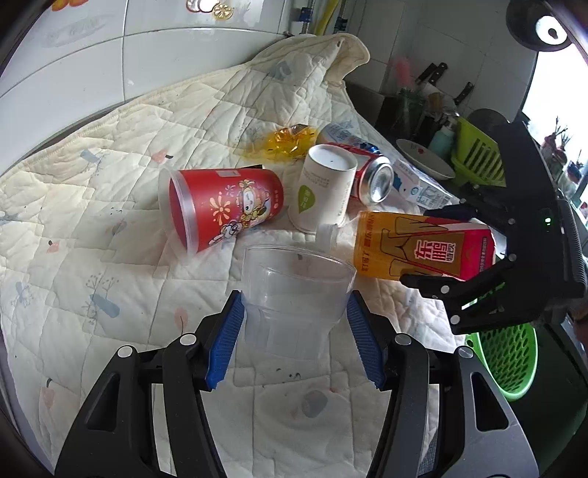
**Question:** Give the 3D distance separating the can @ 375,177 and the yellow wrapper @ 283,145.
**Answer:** Roughly 6.4 inches

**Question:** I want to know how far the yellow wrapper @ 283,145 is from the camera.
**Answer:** Roughly 13.2 inches

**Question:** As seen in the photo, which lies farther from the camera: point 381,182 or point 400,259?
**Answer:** Point 381,182

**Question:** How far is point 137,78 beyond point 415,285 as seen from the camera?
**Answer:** Roughly 1.3 inches

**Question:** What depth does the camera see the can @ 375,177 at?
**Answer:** Roughly 9.5 inches

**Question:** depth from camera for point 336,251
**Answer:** Roughly 9.7 inches

